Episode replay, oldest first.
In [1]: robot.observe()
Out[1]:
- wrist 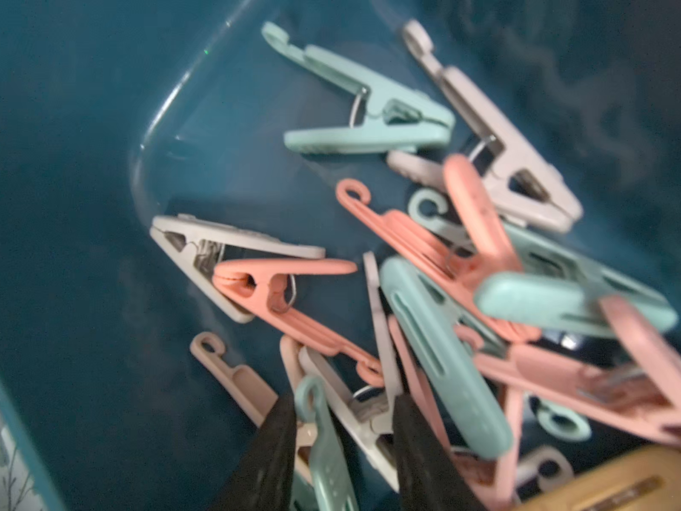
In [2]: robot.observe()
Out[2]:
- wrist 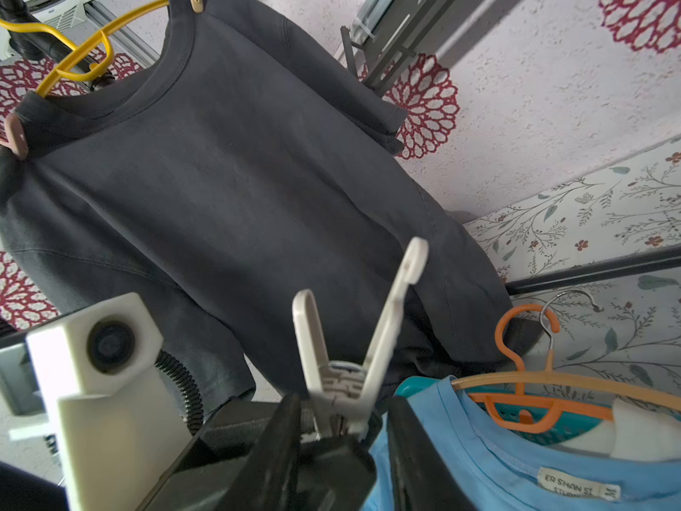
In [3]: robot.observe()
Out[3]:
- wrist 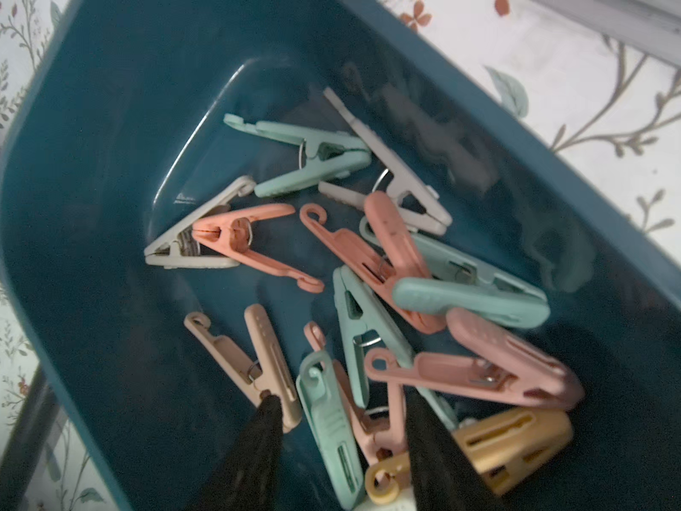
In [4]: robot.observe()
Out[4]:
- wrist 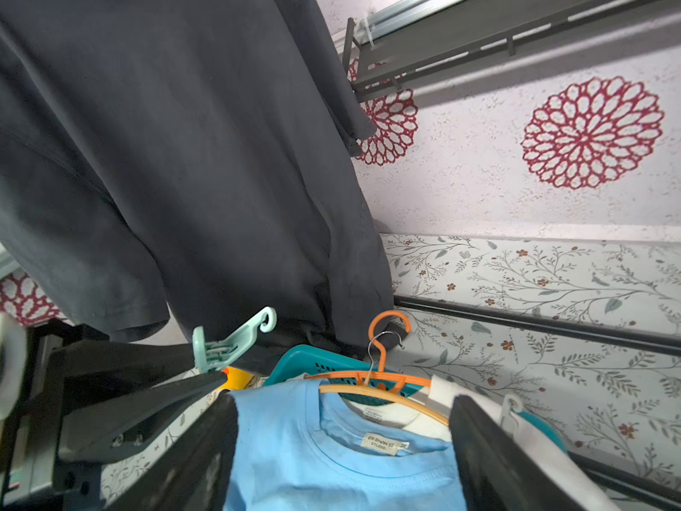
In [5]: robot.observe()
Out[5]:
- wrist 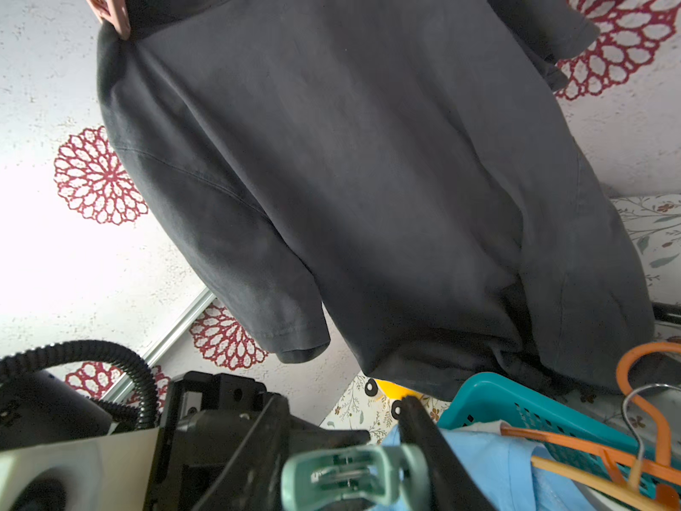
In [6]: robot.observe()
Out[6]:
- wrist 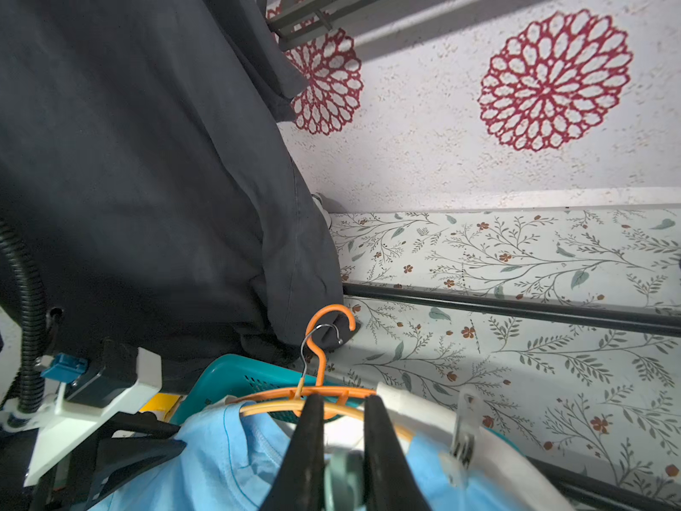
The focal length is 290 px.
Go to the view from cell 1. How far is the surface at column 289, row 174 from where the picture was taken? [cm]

roughly 11.6 centimeters

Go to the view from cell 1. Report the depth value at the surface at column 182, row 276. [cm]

roughly 12.6 centimeters

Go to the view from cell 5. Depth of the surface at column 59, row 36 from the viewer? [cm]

roughly 49.7 centimeters

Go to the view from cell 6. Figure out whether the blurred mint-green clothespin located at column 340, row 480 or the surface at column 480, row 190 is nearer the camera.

the blurred mint-green clothespin located at column 340, row 480

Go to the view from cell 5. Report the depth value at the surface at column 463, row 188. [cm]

roughly 32.2 centimeters

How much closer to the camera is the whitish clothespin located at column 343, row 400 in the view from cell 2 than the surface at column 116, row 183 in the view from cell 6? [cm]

17.7 centimeters

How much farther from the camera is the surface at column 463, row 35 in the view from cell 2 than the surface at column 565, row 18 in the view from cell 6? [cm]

9.3 centimeters

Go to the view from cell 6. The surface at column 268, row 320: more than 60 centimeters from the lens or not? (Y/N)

N

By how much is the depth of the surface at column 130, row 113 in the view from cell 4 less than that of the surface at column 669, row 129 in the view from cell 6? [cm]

7.1 centimeters

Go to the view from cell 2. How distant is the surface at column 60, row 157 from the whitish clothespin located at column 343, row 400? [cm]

roughly 36.2 centimeters

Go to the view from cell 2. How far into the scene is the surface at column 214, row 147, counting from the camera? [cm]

roughly 32.9 centimeters

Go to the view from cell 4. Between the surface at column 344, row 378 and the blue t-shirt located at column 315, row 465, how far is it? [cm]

roughly 10.2 centimeters

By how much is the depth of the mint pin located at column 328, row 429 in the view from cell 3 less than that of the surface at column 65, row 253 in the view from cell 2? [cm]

14.5 centimeters

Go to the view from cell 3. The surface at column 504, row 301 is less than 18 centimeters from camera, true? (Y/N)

Y

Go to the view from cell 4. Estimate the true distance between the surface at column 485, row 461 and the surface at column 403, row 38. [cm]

roughly 51.6 centimeters

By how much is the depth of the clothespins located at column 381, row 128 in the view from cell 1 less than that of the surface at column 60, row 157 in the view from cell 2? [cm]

18.7 centimeters

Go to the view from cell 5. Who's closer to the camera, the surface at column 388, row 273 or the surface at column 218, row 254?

the surface at column 218, row 254

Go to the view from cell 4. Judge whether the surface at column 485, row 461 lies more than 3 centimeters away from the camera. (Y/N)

Y

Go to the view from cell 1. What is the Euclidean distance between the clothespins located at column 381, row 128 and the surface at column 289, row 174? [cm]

roughly 4.1 centimeters

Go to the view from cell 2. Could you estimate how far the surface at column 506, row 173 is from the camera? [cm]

roughly 55.3 centimeters

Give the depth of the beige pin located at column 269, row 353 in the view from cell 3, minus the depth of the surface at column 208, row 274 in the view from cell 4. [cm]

-25.2 centimeters

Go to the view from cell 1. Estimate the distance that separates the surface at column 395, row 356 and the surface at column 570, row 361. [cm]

roughly 4.9 centimeters

